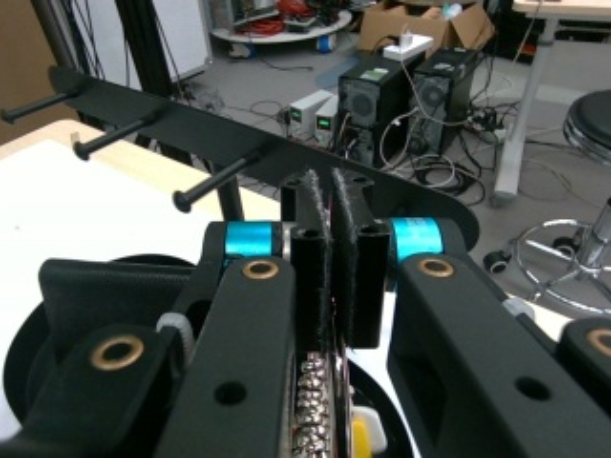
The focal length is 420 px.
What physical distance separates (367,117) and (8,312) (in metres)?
1.340

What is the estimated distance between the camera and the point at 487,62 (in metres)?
2.396

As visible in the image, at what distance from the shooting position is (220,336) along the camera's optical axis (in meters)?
0.059

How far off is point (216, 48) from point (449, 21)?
5.085 ft

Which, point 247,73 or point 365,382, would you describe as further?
point 247,73

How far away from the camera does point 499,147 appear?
1753 millimetres

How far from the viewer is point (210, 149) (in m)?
0.187

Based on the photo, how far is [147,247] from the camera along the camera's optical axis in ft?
1.322

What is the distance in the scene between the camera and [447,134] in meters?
1.667

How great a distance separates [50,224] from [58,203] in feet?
0.131

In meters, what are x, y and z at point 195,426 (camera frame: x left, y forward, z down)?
(0.012, 0.045, 0.022)

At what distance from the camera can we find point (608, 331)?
0.063 metres

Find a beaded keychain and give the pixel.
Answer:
(312, 401)

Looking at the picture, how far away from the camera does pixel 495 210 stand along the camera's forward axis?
56.92 inches

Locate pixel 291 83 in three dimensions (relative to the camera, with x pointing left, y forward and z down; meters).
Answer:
(0.083, 2.369, -0.835)

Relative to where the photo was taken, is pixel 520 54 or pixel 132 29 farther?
pixel 520 54

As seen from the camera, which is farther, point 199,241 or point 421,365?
point 199,241

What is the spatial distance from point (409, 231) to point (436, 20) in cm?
237.2

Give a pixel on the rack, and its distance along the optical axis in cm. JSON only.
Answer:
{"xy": [264, 138], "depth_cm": 16.7}
